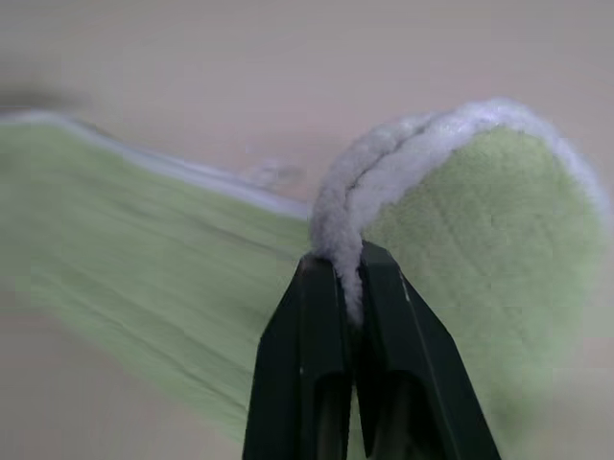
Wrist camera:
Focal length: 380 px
depth of the surface at (377, 306) (centimetres): 6.5
distance between the surface at (538, 172) and the surface at (557, 192) (centimetres): 1.1
depth at the surface at (557, 192) (centimetres): 13.1
true distance the surface at (68, 298) to the surface at (377, 306) (centimetres): 18.4
the surface at (356, 246)/the surface at (508, 127) farther from lens: surface at (508, 127)
camera-nearest of the surface at (68, 298) and the surface at (398, 189): surface at (398, 189)
